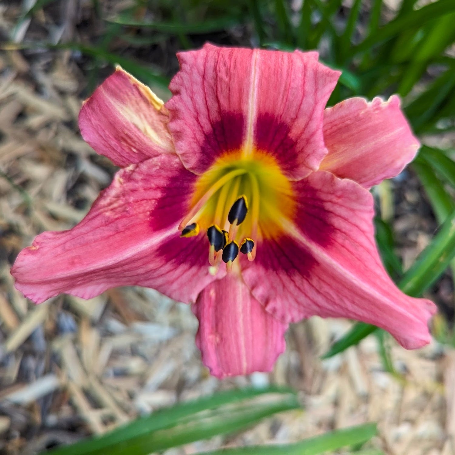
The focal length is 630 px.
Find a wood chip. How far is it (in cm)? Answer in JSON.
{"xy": [27, 327], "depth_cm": 26.2}
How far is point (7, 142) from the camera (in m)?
0.27
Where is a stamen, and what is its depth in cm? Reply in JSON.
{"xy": [254, 212], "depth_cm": 18.9}
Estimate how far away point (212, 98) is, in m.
0.16
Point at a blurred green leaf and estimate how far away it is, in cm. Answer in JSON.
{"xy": [180, 26], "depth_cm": 23.6}
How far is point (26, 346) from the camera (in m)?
0.26
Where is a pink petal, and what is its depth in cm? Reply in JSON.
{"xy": [123, 241], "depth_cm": 17.3}
